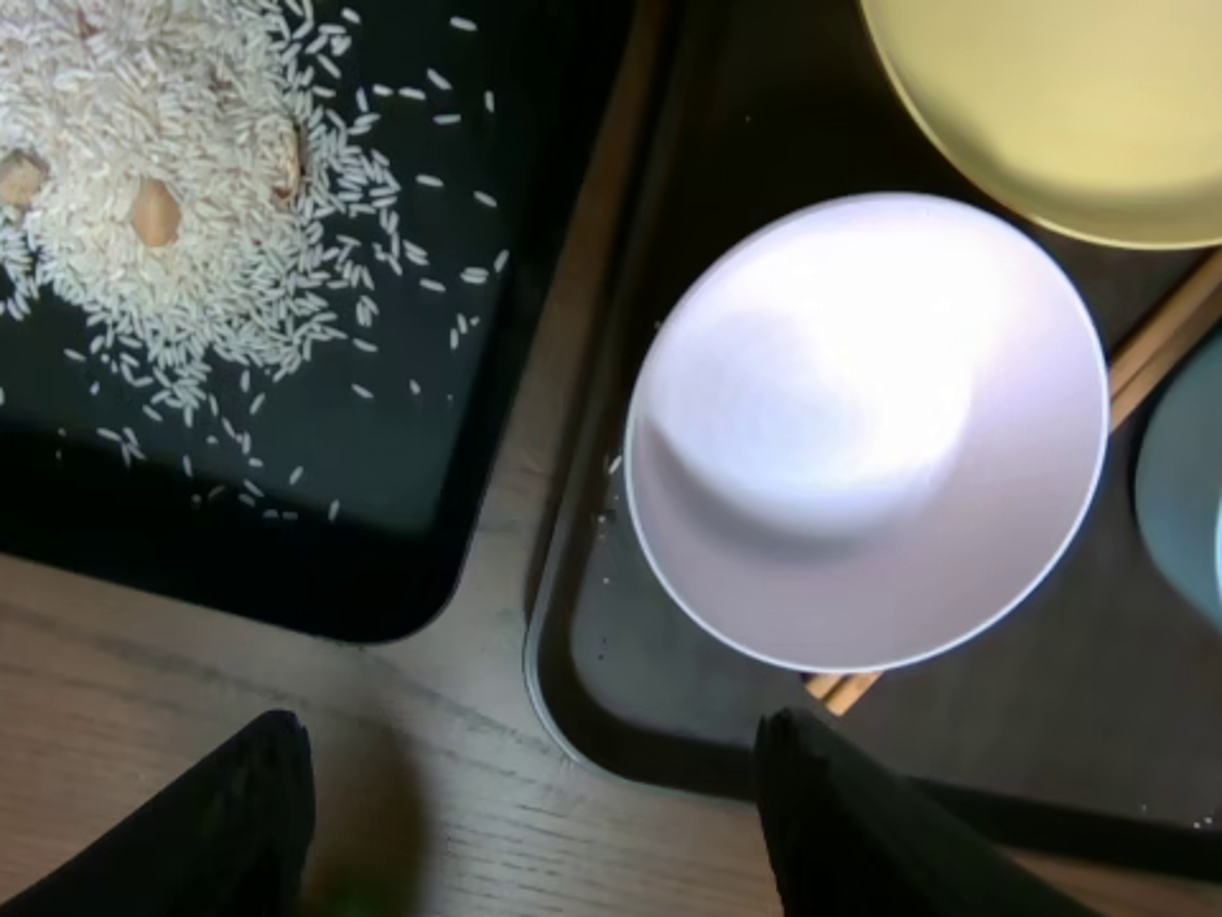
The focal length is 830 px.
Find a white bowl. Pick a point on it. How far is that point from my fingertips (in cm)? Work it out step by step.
Where the fingertips would meet: at (520, 753), depth ~ 9.5 cm
White bowl: at (869, 408), depth ~ 24.2 cm
Forward = object depth - fingertip depth = 24.2 - 9.5 = 14.7 cm
Right of the fingertips ~ 10.1 cm
Down from the fingertips ~ -4.9 cm
Straight-line distance = sqrt(forward**2 + right**2 + down**2) = sqrt(14.7**2 + 10.1**2 + (-4.9)**2) = 18.5 cm
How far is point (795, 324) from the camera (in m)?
0.234
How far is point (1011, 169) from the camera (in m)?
0.226
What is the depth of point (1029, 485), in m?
0.218
